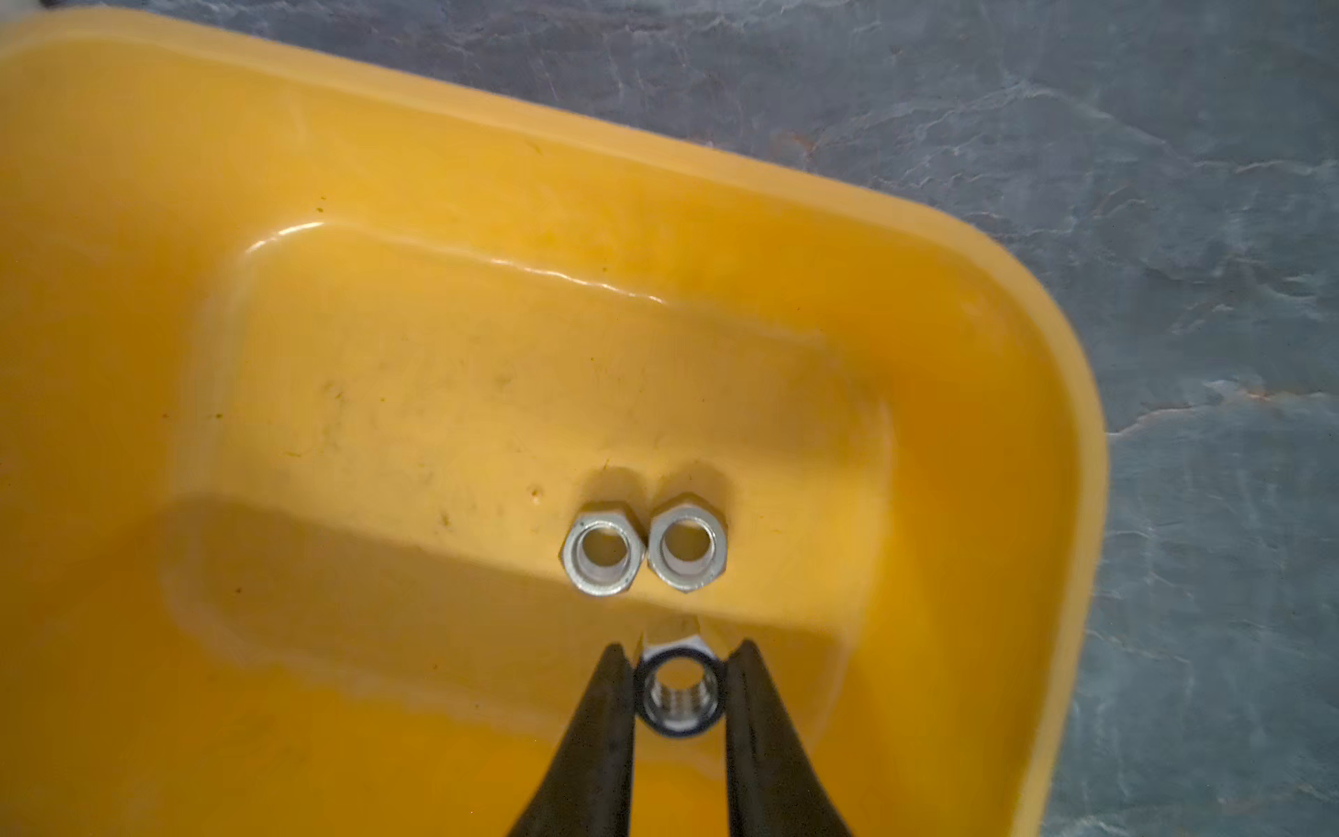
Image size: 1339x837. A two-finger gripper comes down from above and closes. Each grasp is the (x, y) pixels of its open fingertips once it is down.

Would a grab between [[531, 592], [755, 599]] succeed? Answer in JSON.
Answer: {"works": false, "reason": "slips"}

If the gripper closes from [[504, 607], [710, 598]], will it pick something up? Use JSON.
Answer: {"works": false, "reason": "slips"}

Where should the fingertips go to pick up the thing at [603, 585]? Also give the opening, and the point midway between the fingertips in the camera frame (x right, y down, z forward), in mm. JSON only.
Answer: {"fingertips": [[540, 541], [746, 556]], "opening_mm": 64, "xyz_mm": [-9, 40, 145]}

